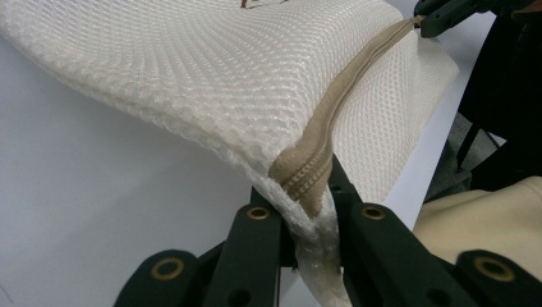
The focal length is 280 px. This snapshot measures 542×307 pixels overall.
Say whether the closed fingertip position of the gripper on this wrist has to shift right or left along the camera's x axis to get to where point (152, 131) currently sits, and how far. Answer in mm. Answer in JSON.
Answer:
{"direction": "left", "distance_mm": 66}

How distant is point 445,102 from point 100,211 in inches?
10.54

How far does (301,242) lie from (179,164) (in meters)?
0.075

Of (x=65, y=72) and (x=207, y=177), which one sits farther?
(x=207, y=177)

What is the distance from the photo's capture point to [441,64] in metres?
0.264

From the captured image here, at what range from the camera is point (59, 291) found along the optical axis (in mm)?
92

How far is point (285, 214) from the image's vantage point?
75 mm

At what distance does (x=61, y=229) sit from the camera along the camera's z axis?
0.328 feet

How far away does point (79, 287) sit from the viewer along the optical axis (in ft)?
0.308

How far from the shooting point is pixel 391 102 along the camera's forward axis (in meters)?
0.186

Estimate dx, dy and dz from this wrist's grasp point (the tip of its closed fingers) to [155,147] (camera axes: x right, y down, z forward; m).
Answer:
(-0.063, -0.010, 0.014)

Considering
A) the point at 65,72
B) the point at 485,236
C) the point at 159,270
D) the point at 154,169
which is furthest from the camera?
the point at 485,236

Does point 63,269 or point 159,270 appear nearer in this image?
point 159,270

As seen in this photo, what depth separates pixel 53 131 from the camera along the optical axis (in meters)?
0.113

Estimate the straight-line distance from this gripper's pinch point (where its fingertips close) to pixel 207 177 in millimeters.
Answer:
43

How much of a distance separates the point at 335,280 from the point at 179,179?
0.079 meters

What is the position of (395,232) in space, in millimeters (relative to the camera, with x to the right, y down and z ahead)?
(28, 18, 63)

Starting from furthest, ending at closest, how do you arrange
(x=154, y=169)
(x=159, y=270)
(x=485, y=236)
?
(x=485, y=236), (x=154, y=169), (x=159, y=270)

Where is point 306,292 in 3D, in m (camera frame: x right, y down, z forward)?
(0.013, 0.053, 0.106)

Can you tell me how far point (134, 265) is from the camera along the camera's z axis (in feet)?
0.339

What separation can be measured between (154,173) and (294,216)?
0.075m

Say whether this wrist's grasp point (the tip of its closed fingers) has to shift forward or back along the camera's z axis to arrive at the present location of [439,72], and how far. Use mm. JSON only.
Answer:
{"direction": "forward", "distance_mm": 142}

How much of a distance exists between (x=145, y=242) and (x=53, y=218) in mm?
33

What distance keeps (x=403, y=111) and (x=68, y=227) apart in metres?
0.193

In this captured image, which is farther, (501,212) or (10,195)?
(501,212)

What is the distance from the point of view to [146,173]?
0.393 ft

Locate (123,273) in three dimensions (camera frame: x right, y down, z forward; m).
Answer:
(-0.054, 0.044, 0.101)
